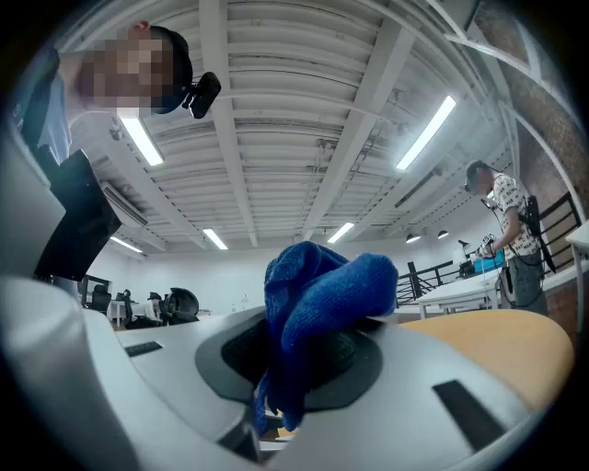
When you look at this photo, can you tell me which of the two, the cloth at (317,307) or the spot at (383,184), is positioned farther away from the camera that took it?
The spot at (383,184)

Camera-to-spot at (397,167) range?
152 centimeters

Straight-line distance, the cloth at (317,307) to the spot at (207,179)?
264 centimeters

How far does the camera sit from the spot at (207,179)?
204 centimeters

What distance is the spot at (257,224) from the camera at?
348 centimeters

